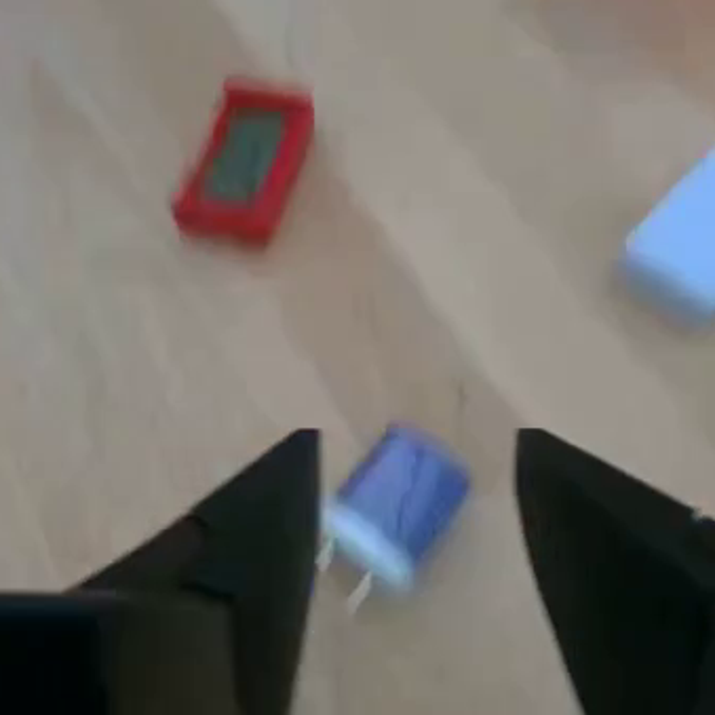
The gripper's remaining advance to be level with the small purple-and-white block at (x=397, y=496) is 2.2 in.
